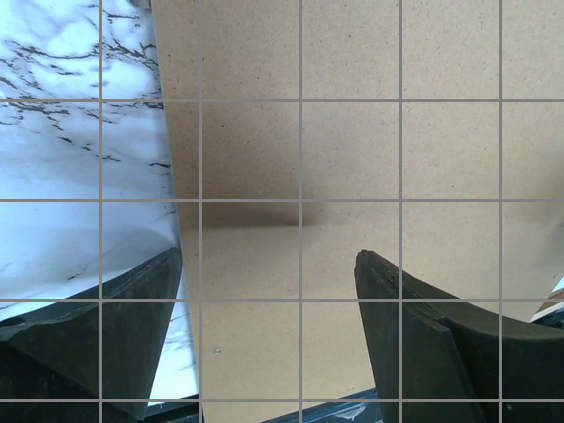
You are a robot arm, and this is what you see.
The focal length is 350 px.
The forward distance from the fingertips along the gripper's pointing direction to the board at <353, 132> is 39 mm.
